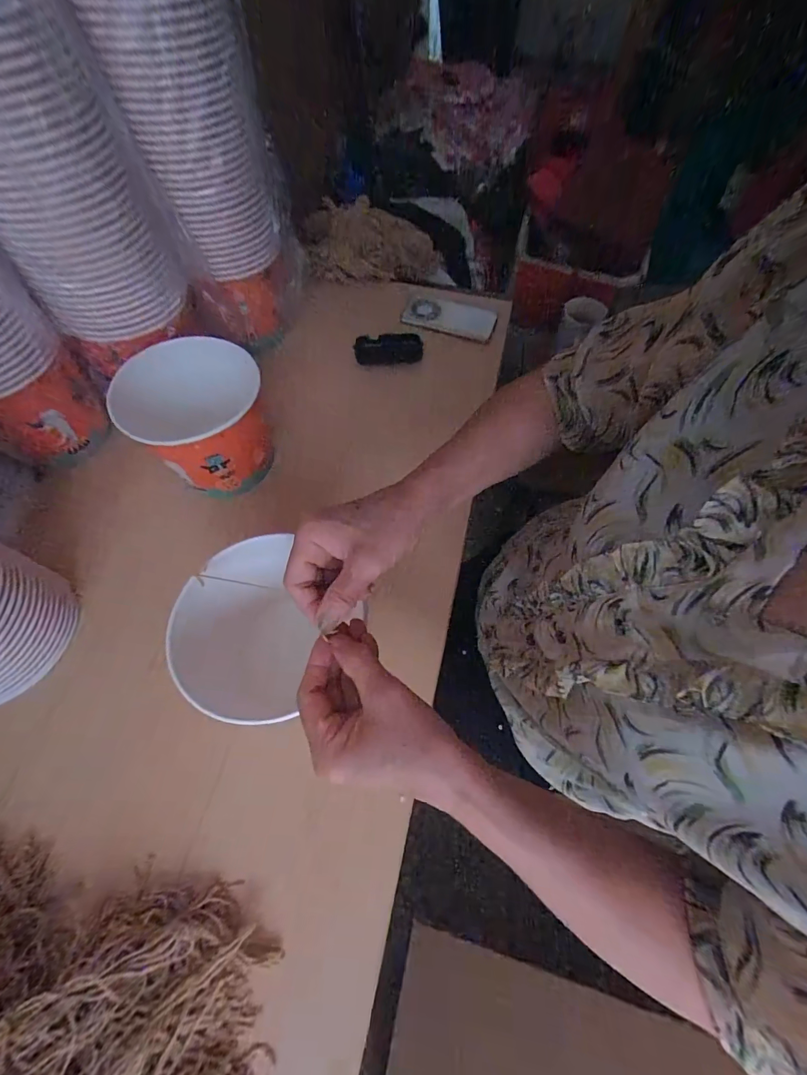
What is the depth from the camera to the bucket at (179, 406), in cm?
49.2
